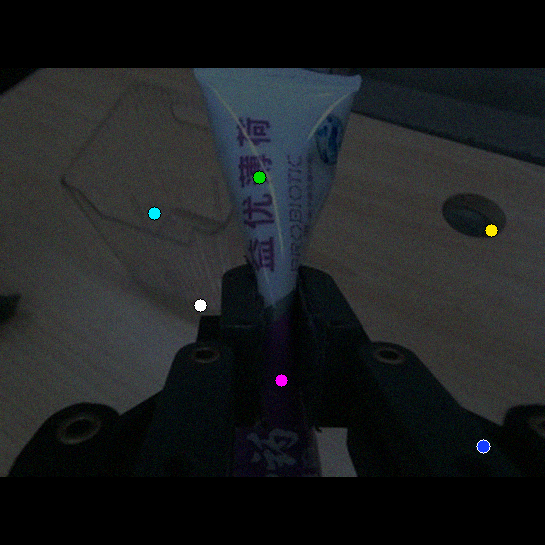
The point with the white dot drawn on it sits 280 mm from the camera.
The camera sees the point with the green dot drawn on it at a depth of 86 mm.
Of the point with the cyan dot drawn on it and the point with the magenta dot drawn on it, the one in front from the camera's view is the point with the magenta dot drawn on it.
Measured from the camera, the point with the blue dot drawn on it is 51 mm away.
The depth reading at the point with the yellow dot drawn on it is 321 mm.
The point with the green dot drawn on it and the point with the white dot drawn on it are 207 mm apart.
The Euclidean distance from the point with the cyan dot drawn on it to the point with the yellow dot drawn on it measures 282 mm.
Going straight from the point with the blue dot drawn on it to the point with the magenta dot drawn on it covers 49 mm.
